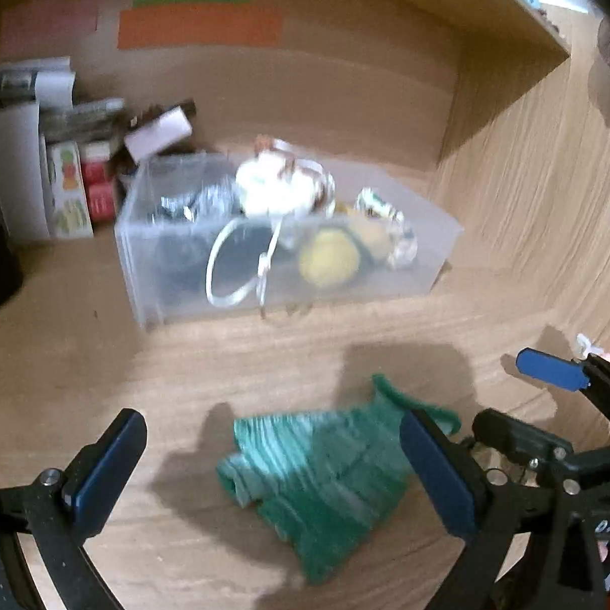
How much jaw opening does the yellow ball require? -> About 43 millimetres.
Need to know the nearer one: the green cloth or the yellow ball. -> The green cloth.
Give the 3D distance separating the green cloth @ (319, 482) and the yellow ball @ (329, 251). -> About 140 millimetres.
